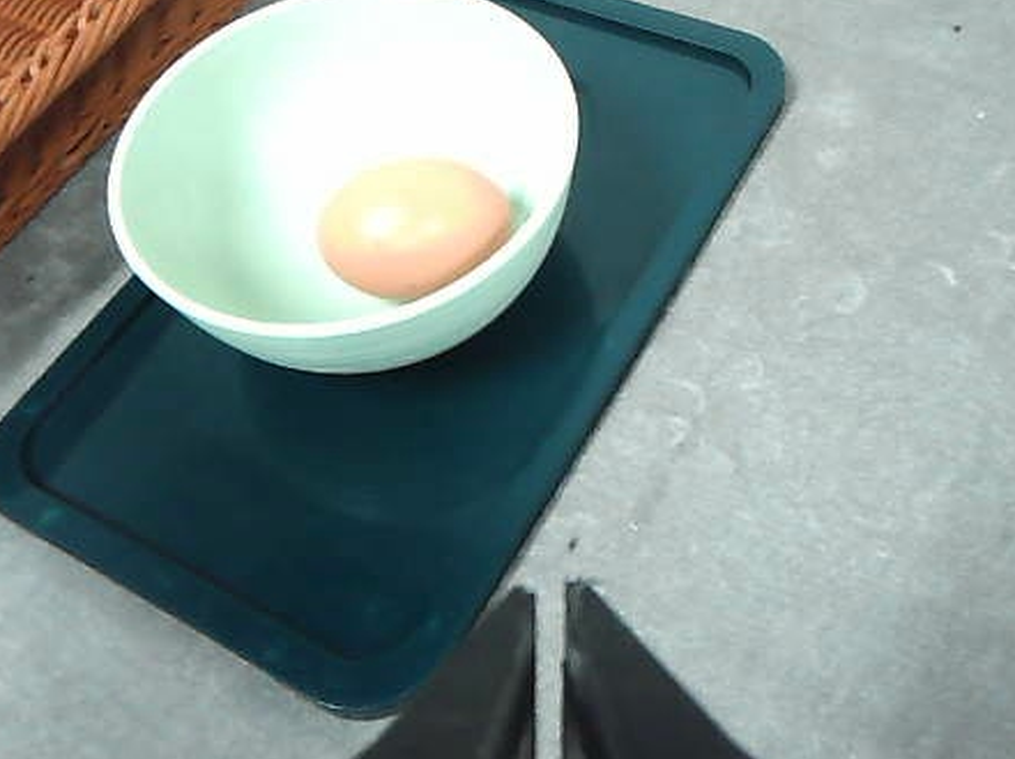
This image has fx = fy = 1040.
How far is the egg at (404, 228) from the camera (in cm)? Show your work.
Physical span ≈ 5.2 cm
Edges: (337, 273), (483, 176)
Apparent span = √((483 − 337)² + (273 − 176)²) = 175 px
Distance from the camera = focal length × physical span ÷ apparent span = 1040 × 5.2 ÷ 175 = 30.9 cm
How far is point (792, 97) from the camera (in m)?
0.37
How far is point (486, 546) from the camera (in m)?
0.29
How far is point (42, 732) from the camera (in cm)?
27.9
